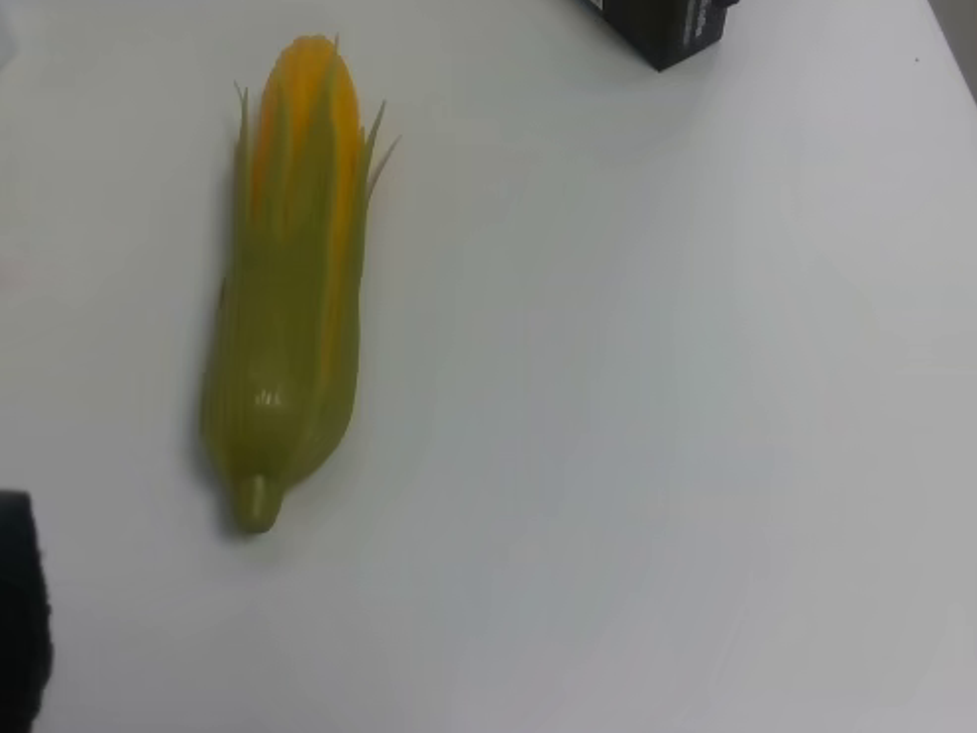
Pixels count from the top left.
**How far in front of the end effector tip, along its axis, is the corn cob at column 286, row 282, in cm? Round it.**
25 cm forward.

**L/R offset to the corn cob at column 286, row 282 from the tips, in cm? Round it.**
About 7 cm to the left.

